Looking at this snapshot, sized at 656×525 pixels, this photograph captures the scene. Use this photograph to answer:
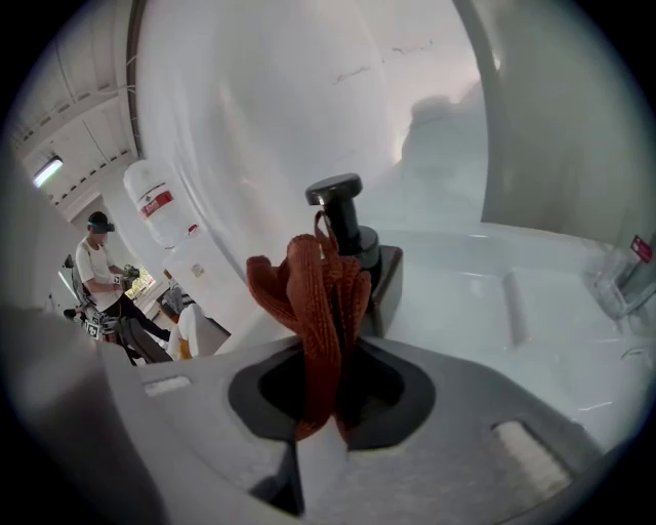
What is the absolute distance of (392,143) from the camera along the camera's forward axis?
0.490 feet

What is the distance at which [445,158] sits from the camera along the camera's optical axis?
0.425 feet

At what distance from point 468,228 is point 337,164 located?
200mm

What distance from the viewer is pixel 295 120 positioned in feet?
0.596

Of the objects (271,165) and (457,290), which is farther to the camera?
(271,165)

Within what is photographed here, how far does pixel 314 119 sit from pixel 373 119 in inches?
3.32

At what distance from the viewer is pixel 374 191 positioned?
0.658 ft

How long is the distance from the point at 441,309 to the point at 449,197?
5.20 inches

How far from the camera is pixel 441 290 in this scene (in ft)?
0.512

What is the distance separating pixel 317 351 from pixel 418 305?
13.5 cm

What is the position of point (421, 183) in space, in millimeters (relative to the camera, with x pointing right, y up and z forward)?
(111, 91, 161)

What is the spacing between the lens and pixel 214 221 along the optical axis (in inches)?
25.26

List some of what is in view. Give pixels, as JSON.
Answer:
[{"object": "soap dispenser", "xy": [345, 225]}, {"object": "cloth", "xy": [313, 309]}]

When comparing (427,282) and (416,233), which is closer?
(427,282)

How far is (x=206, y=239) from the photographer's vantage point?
0.657 metres

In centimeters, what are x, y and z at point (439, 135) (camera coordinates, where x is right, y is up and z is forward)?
(11.6, 13.0, 11.8)

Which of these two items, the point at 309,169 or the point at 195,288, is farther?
the point at 195,288

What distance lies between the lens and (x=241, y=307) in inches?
32.99
